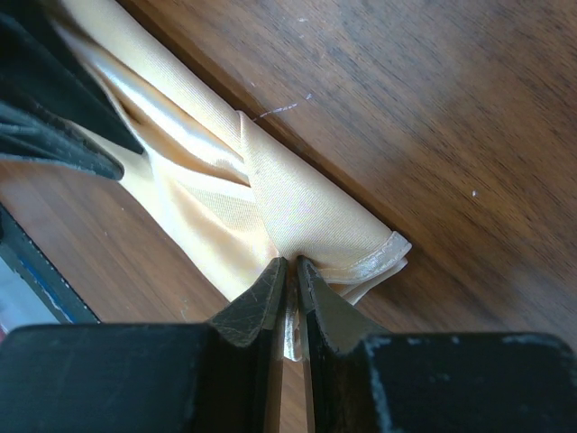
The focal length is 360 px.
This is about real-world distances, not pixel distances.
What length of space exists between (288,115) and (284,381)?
161 millimetres

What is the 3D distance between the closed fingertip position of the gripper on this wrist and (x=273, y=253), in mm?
9

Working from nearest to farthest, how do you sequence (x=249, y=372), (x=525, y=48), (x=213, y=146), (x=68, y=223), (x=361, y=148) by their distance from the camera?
(x=249, y=372), (x=525, y=48), (x=361, y=148), (x=213, y=146), (x=68, y=223)

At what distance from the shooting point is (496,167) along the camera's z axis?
0.326 feet

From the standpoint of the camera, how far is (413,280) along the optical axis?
13.1 cm

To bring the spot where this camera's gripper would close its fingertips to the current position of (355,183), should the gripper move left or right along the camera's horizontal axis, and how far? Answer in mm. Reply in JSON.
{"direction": "right", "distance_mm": 23}

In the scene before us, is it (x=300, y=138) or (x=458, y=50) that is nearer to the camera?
(x=458, y=50)

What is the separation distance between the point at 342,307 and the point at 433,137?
0.06 meters

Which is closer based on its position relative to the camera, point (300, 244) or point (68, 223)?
point (300, 244)

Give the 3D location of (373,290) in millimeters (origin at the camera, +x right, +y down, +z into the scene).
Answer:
(32, 28, 145)

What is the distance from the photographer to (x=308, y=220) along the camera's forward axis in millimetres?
130

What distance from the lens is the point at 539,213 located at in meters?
0.10

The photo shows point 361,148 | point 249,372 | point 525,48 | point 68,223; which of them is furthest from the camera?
point 68,223

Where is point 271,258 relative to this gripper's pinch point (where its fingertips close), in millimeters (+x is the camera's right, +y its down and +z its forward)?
(-9, -2, 4)

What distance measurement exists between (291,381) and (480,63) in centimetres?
18.8

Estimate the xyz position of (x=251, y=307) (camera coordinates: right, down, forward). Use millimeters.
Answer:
(-11, 22, 91)

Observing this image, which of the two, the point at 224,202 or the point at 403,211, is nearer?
the point at 403,211

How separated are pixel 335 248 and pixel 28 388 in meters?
0.11

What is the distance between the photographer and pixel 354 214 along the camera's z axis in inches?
4.96

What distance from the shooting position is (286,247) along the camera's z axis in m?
0.14

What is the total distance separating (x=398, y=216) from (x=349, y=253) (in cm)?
2.2

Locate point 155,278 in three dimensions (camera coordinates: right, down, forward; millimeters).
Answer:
(-100, 40, 253)

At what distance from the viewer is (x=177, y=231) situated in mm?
179

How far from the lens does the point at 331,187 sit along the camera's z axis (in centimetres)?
12.9

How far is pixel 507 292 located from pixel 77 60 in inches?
7.73

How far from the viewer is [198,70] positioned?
0.477 ft

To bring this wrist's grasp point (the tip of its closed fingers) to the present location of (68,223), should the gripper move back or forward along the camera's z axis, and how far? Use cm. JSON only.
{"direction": "forward", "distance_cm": 15.3}
